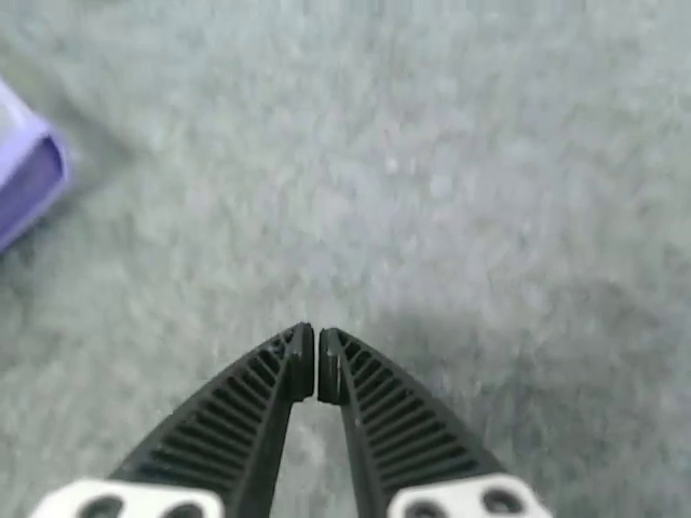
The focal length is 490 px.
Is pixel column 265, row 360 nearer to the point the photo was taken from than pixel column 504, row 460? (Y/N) Y
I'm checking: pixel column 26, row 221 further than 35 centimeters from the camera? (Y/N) N
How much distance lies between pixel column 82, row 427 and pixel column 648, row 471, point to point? 18.1 centimeters
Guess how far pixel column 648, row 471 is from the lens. 14.9 centimeters
